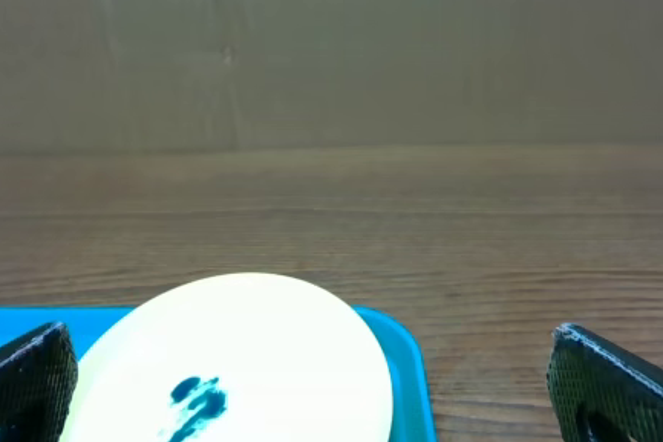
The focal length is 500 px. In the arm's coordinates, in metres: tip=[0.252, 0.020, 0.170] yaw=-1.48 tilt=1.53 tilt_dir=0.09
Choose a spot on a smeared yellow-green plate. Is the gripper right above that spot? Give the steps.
Smeared yellow-green plate: at (238, 344)
Where the gripper would land: below the picture
Offset right in the picture ~ -0.059 m
Offset up in the picture ~ 0.166 m
Picture right, in the arm's axes = (cos(yaw), sin(yaw)) = (cos(-1.48), sin(-1.48)) = (0.091, -0.996)
Picture up, in the arm's axes = (-sin(yaw), cos(yaw)) = (0.996, 0.091)
Move = offset right * picture right + offset up * picture up = -0.059 * (0.091, -0.996) + 0.166 * (0.996, 0.091) = (0.160, 0.074) m
New position = tip + move = (0.252, 0.020) + (0.160, 0.074) = (0.412, 0.094) m
Distance to move = sqrt(0.160**2 + 0.074**2) = 0.176 m
Lined up (within 0.02 m)? 0.176 >= 0.02, so no
